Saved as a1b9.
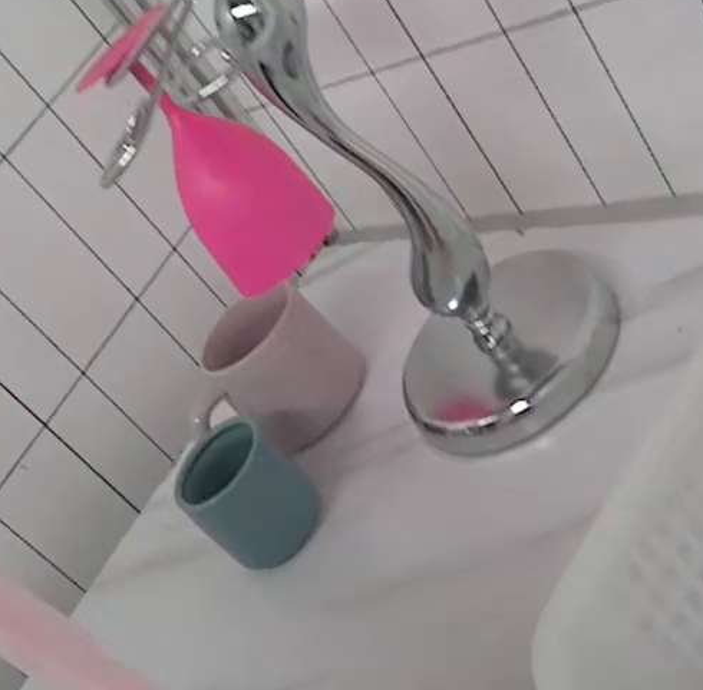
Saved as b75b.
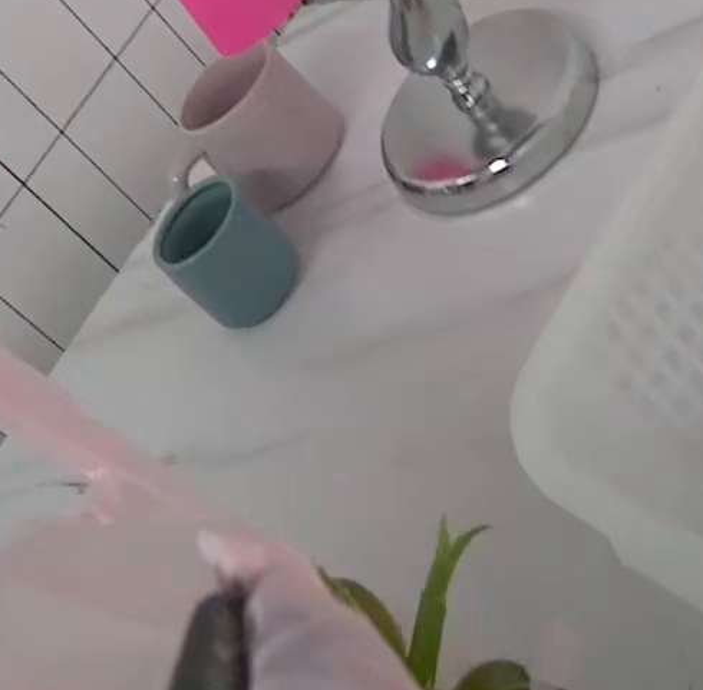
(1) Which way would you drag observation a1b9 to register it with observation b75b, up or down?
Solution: up
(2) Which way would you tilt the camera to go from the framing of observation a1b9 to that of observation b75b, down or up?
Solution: down
